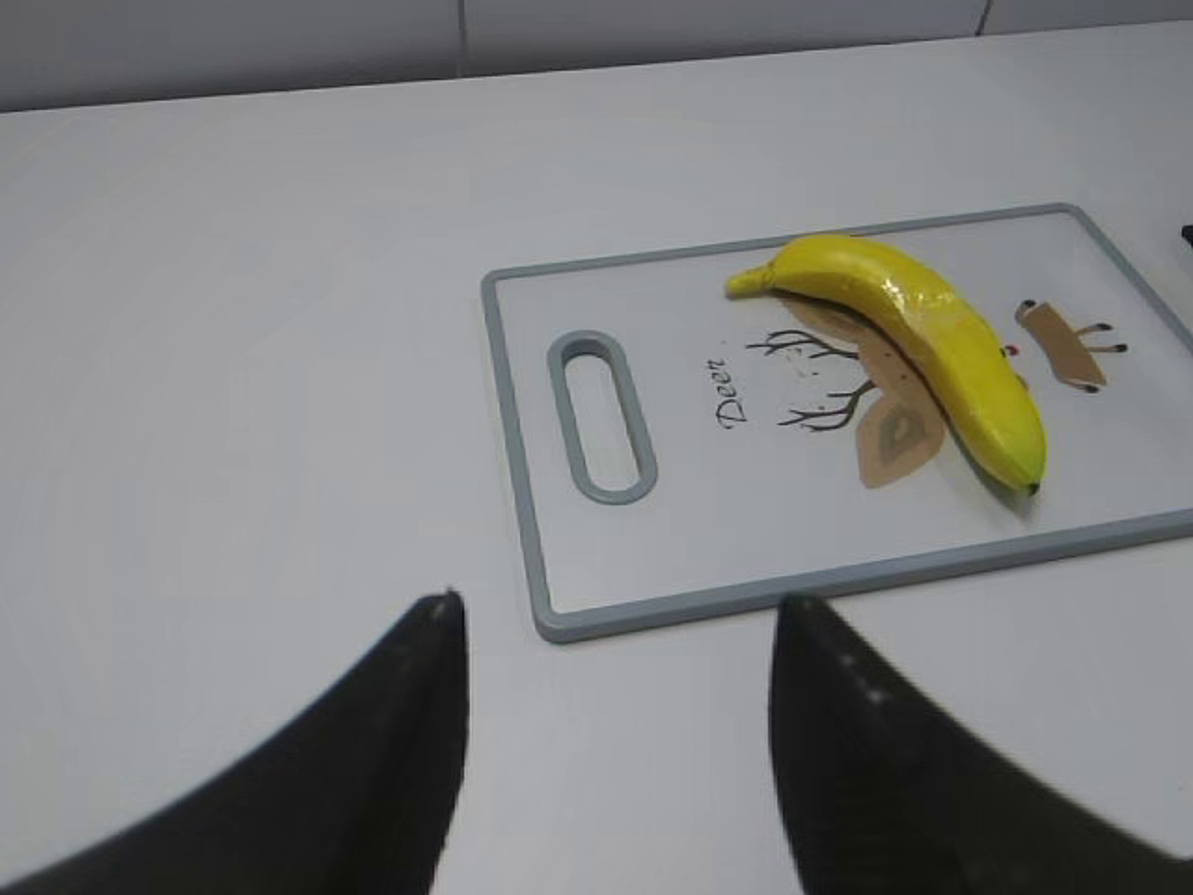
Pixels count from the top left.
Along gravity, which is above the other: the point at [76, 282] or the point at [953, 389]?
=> point at [953, 389]
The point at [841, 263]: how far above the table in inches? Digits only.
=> 1.3
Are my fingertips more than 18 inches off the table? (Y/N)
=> N
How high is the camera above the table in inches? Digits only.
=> 13.7
